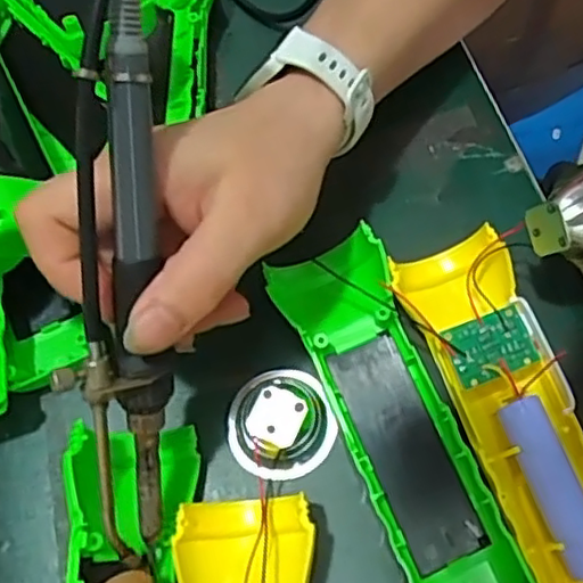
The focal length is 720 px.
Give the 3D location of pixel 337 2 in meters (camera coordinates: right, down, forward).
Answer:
(0.021, -0.129, 0.312)

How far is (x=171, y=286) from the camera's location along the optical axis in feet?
0.771

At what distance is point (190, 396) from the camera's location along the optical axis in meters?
0.319

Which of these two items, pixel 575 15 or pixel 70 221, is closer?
pixel 70 221

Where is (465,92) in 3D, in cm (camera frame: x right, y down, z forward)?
(9.1, -10.5, 36.6)

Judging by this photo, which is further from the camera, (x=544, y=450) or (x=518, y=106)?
(x=518, y=106)

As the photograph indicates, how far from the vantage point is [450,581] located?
28.1 centimetres

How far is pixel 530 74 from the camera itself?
1119 millimetres

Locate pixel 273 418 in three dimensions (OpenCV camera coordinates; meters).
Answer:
(-0.006, 0.049, 0.289)

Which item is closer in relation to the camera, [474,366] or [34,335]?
[474,366]

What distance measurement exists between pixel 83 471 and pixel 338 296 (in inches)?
4.95

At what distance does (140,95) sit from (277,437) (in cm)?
14.0

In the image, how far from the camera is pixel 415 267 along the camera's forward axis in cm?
32.9

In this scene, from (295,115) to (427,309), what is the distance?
112mm

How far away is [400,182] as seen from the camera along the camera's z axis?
1.153 ft

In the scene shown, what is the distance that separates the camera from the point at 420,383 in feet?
0.988

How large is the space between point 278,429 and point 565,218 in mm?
140

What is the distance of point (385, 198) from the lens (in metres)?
0.348

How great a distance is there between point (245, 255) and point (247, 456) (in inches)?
4.05

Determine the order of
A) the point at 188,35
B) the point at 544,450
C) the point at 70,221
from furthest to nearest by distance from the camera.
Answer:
the point at 188,35, the point at 544,450, the point at 70,221

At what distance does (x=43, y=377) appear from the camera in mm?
313

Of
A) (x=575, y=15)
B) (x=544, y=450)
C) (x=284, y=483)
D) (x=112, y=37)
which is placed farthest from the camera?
(x=575, y=15)

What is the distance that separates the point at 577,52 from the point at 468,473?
103.3 centimetres
